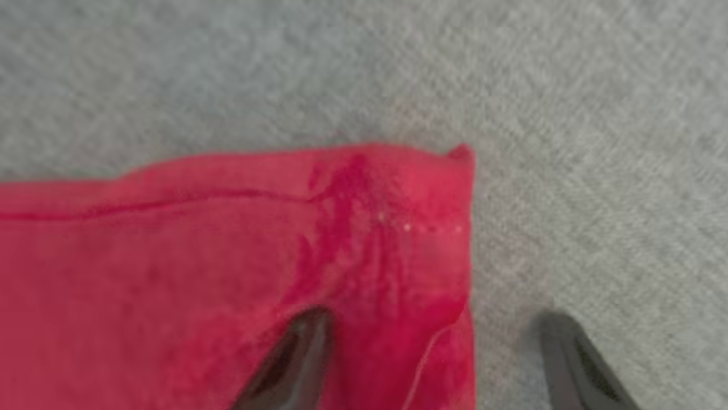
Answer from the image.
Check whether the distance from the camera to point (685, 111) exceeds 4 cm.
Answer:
yes
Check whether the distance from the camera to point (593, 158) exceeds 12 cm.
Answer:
no
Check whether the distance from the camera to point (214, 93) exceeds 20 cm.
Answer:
no
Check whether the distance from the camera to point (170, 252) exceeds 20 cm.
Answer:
no
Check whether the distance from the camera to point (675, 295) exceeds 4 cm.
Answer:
yes
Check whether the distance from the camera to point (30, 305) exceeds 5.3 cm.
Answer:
yes
